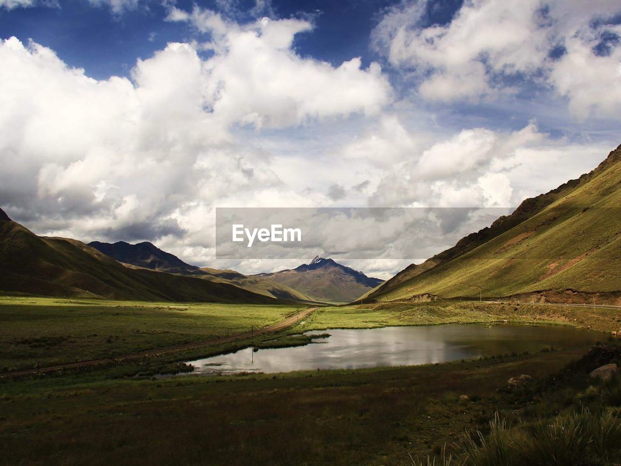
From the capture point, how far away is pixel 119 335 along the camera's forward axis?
68.4 metres

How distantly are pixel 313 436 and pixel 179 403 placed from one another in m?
12.7

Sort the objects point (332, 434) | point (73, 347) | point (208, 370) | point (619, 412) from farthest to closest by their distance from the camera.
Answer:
1. point (73, 347)
2. point (208, 370)
3. point (332, 434)
4. point (619, 412)

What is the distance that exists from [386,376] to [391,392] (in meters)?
9.51

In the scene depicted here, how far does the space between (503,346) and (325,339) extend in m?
35.3

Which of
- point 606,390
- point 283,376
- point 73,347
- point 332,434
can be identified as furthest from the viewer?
point 73,347

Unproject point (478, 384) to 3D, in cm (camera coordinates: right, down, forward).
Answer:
(1130, 1024, 2521)

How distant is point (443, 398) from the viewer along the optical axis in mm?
21837

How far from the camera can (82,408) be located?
24999mm

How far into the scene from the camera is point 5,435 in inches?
738

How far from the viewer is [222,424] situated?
19045 mm

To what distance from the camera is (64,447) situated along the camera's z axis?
53.6ft

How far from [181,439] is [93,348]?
46.3 m

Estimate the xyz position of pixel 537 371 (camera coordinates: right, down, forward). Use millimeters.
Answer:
(16349, 10056, 26868)

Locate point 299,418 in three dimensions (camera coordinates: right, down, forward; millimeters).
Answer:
(-552, 9662, 19705)

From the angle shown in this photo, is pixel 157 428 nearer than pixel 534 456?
No

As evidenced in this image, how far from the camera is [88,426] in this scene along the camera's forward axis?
19989 millimetres

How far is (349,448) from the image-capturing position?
14.9 m

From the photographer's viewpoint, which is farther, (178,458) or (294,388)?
(294,388)

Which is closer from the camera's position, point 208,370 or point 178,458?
point 178,458

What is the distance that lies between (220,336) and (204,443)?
63212 millimetres

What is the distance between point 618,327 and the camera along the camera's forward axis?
6647 centimetres

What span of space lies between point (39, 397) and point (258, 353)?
35.6m
